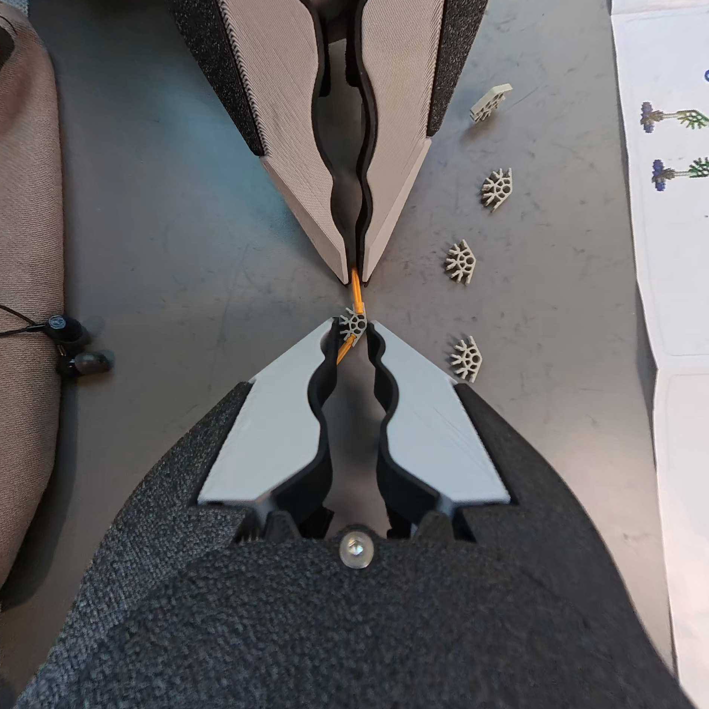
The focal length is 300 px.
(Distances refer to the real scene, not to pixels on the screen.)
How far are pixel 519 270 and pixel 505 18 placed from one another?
0.139m

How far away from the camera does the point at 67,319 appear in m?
0.149

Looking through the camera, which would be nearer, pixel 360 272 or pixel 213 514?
pixel 213 514

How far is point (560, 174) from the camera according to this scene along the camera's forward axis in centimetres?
15.6

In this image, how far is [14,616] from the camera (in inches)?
6.04

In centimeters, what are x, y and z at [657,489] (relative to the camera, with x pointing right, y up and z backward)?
(14.3, -6.4, -14.2)

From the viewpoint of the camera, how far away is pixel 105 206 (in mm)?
169

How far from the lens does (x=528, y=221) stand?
155 mm

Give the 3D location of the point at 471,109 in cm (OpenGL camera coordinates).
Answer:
(5.9, 12.3, -15.1)

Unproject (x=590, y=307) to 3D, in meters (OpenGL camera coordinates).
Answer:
(0.118, 0.023, -0.150)

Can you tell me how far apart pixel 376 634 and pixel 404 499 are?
30mm

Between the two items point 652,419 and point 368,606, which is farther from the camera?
point 652,419

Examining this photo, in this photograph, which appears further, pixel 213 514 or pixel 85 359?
pixel 85 359

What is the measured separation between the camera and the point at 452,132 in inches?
6.33

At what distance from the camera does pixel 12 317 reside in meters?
0.141

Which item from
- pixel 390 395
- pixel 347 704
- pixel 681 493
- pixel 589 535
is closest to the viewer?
pixel 347 704

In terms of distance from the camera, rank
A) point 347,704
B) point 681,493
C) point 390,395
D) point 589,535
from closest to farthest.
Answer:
point 347,704 < point 589,535 < point 390,395 < point 681,493

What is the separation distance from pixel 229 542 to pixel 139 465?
0.445 ft

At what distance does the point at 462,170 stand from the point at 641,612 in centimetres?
23.0

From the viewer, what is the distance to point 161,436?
0.157 metres

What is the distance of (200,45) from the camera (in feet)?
0.285

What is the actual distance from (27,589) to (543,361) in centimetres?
28.6

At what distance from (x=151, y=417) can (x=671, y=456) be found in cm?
25.8
